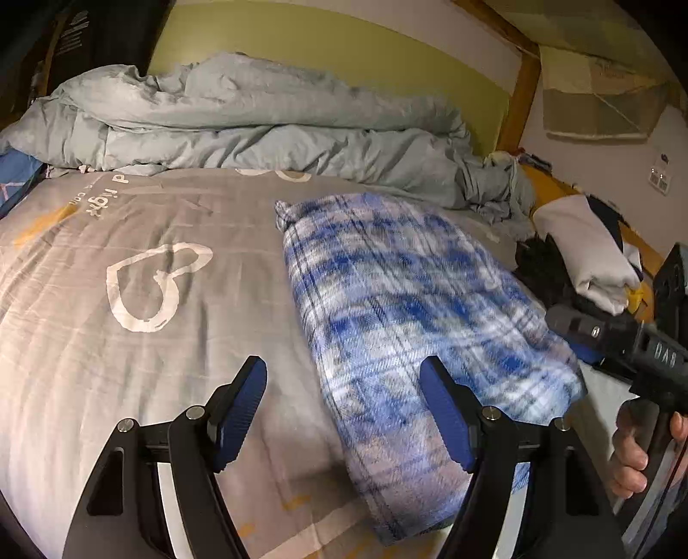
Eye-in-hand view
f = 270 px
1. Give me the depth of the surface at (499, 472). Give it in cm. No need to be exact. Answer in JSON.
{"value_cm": 5}
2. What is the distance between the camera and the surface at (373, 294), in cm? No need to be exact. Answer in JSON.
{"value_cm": 16}
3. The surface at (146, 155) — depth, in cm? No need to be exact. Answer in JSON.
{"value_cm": 36}
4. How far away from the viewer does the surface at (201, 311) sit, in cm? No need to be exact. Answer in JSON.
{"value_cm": 19}
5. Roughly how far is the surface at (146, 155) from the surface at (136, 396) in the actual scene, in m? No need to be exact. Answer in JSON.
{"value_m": 0.49}
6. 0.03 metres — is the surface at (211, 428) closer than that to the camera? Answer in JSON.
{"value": false}
